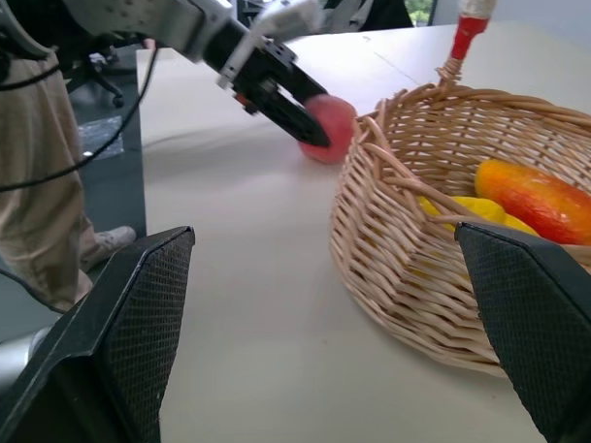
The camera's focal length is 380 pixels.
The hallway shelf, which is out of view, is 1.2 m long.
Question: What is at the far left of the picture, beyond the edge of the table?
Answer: It is the leg of a person wearing beige trousers and a light-coloured shoe.

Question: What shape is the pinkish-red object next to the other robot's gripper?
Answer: It is round, like a ball.

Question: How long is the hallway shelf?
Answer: 1.2 m

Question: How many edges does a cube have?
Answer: 12 edges

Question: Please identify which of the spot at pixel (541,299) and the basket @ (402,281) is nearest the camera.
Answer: spot at pixel (541,299)

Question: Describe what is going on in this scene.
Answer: A wicker basket holding yellow and orange-red items that look like fruit sits on a pale tabletop. Behind it, another robot arm's gripper is at a round, reddish object beside the basket. Someone in beige trousers is partly visible at the left, and two dark gripper fingers frame the view from below.

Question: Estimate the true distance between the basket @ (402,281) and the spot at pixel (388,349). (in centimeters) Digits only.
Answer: 4.7

